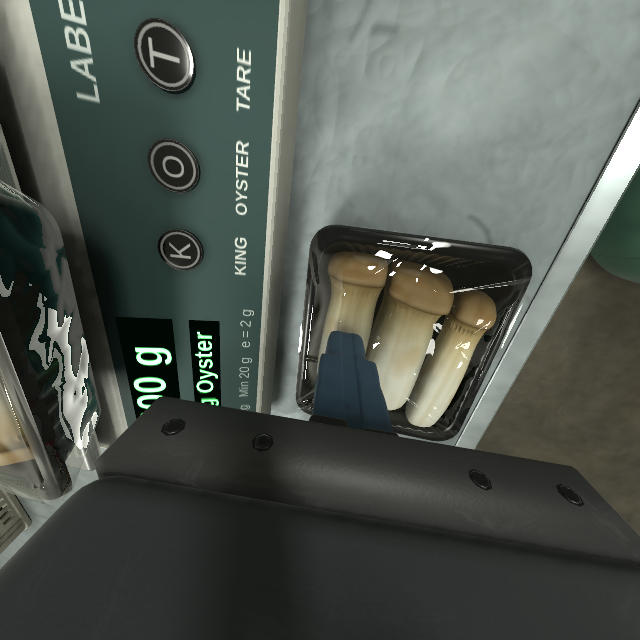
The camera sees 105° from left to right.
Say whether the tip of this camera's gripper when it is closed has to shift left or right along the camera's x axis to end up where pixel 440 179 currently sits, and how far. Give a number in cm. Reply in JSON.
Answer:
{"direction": "right", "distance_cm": 5.8}

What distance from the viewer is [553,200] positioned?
14.0 centimetres

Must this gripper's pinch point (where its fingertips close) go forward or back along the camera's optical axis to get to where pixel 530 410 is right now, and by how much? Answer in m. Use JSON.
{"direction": "forward", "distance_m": 0.923}

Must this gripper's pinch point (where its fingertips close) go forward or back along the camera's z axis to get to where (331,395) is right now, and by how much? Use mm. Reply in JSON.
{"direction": "back", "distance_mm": 60}

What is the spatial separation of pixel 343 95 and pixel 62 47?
12.2 cm

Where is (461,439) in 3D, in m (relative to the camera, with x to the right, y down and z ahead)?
(0.126, 0.106, 0.214)

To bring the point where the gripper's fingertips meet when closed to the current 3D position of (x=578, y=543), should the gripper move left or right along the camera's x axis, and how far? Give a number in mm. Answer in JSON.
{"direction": "right", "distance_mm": 35}

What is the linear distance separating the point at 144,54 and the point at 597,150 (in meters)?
0.220

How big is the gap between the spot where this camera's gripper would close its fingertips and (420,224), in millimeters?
93

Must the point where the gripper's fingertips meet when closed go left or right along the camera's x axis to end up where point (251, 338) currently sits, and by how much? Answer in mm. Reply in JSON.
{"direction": "left", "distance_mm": 59}

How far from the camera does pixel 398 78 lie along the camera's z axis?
13.1 cm

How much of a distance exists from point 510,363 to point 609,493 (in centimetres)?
180.7

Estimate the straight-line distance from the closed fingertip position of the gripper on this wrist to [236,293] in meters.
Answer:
0.072

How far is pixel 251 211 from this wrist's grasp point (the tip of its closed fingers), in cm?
9.2

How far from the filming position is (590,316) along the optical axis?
0.892 metres

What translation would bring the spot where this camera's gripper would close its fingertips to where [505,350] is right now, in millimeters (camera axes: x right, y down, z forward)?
(123, 6, 28)

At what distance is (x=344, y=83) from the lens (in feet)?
0.444

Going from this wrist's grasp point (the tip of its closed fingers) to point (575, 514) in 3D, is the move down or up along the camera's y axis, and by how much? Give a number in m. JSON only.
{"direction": "down", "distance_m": 0.025}

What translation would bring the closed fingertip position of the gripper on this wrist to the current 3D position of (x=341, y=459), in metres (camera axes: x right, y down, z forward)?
(-0.010, 0.015, -0.097)

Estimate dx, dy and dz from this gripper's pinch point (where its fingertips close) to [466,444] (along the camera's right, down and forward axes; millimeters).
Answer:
(116, 94, 63)
